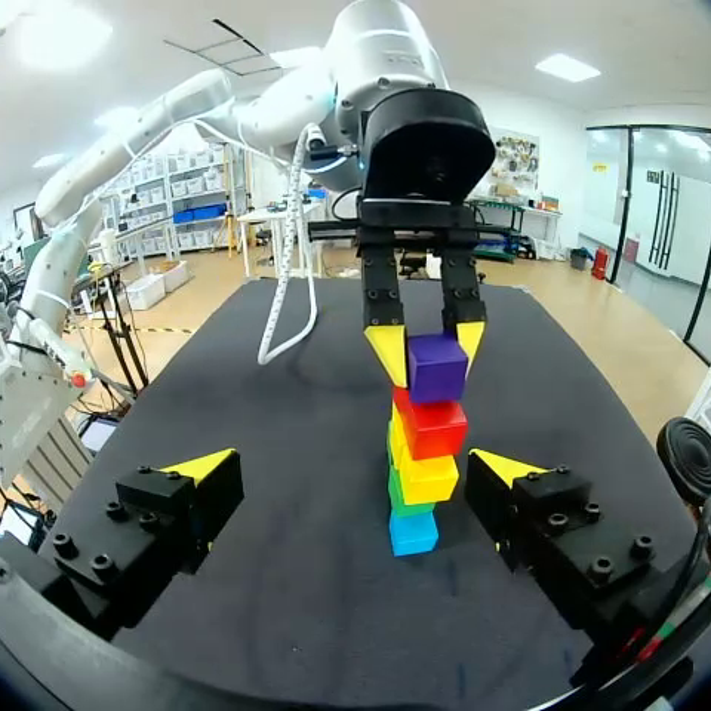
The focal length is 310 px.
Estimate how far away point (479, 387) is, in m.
0.38
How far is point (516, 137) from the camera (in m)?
3.39
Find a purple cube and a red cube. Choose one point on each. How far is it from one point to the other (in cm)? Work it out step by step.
Purple cube: at (436, 356), depth ≈ 16.7 cm
Red cube: at (436, 425), depth ≈ 17.0 cm
Difference in the image plane ≈ 4.0 cm
Depth difference = 17.0 - 16.7 = 0.3 cm
Distance = √(difference in the image plane² + depth difference²) = √(4.0² + 0.3²) = 4.0 cm
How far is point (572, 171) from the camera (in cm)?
349.2
